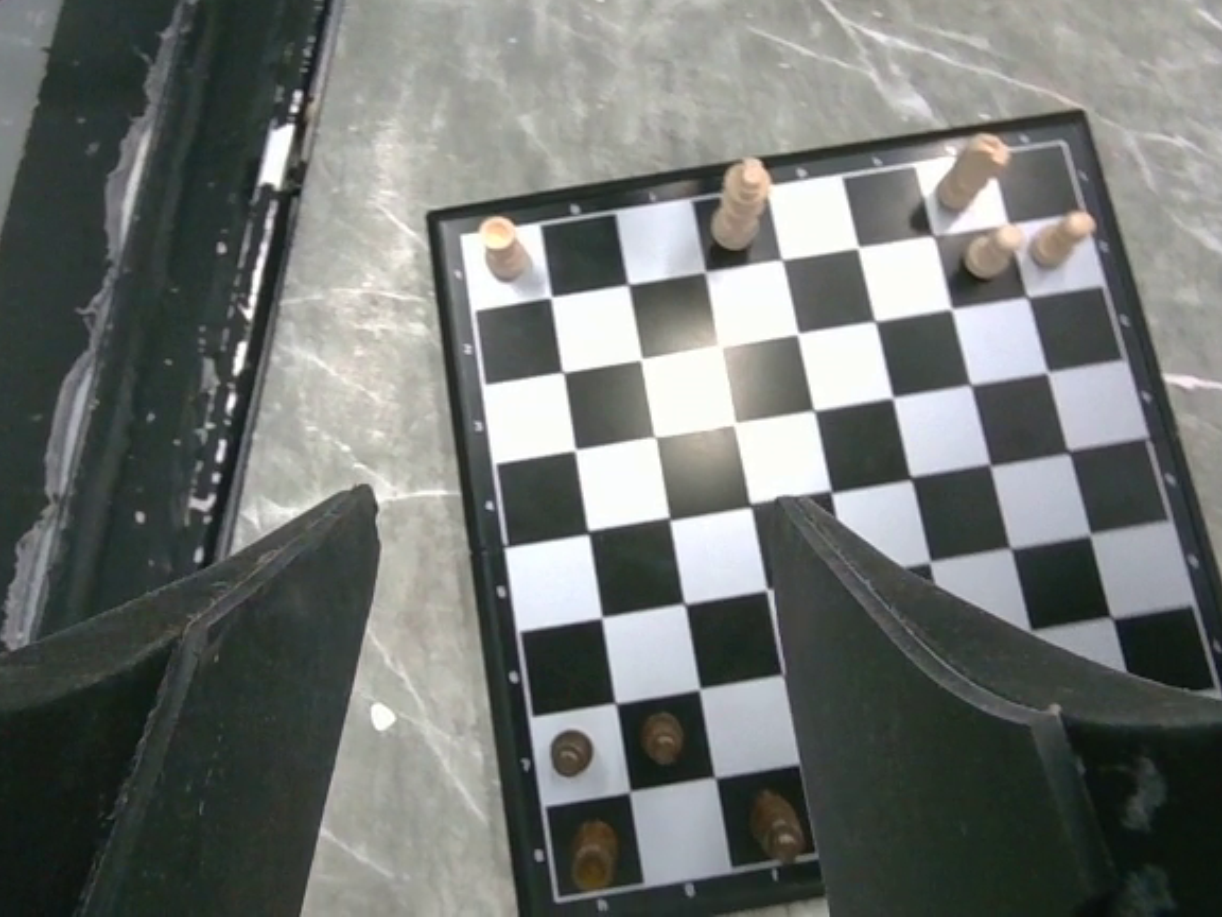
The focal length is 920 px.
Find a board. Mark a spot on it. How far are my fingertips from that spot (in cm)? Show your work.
Where the fingertips would meet: pixel (568, 519), depth ≈ 14.9 cm
Board: pixel (690, 381), depth ≈ 36.5 cm
Ahead = object depth - fingertip depth = 36.5 - 14.9 = 21.6 cm
Right of the fingertips ≈ 4.0 cm
Down from the fingertips ≈ -2.7 cm
Straight-line distance = √(ahead² + right² + down²) = √(21.6² + 4.0² + (-2.7)²) = 22.1 cm
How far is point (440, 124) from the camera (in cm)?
40.9
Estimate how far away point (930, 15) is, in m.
0.414
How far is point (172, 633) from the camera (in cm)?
8.7
